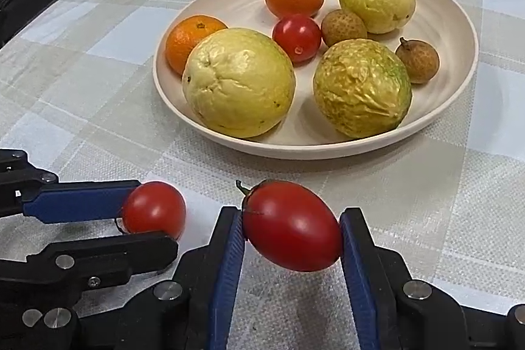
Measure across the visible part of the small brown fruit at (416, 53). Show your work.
Real size ≈ 2.5 cm
Opposite edges: (409, 40), (431, 79)
Apparent size = sqrt((431 - 409)^2 + (79 - 40)^2) = 45 px
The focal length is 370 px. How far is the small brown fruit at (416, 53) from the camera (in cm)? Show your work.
Depth = focal length * real size / apparent size = 370 * 2.5 / 45 = 20.6 cm
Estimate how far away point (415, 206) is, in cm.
16.5
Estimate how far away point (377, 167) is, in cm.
18.2
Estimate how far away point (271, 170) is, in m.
0.188
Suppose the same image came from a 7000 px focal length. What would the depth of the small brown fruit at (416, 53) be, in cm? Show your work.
Depth = focal length * real size / apparent size = 7000 * 2.5 / 45 = 388.9 cm
